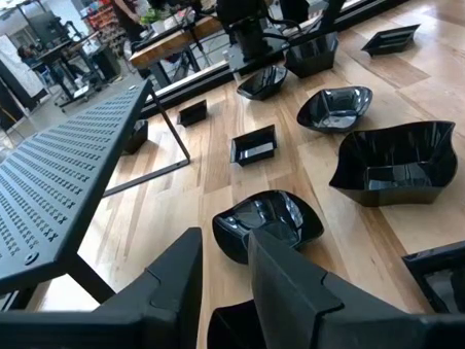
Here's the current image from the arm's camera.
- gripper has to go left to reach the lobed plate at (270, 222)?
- No
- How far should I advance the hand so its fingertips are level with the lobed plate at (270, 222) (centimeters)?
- 17.3 centimetres
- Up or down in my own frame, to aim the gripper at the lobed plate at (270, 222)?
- Down
